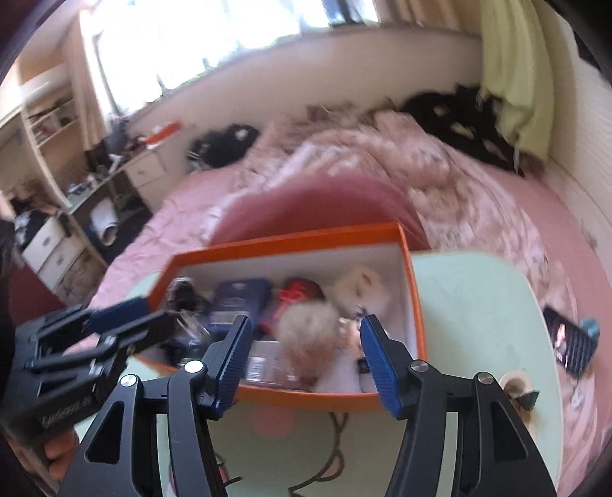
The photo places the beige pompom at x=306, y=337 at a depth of 152 mm.
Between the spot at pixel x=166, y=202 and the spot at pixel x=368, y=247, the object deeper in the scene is the spot at pixel x=166, y=202.
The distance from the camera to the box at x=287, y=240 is 204 mm.
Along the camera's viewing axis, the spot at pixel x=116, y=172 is 1241 mm out.
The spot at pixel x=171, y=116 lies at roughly 1227 mm from the camera.
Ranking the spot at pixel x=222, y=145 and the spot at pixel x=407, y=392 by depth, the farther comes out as the spot at pixel x=222, y=145.
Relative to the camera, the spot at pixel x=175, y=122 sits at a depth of 1220 mm.
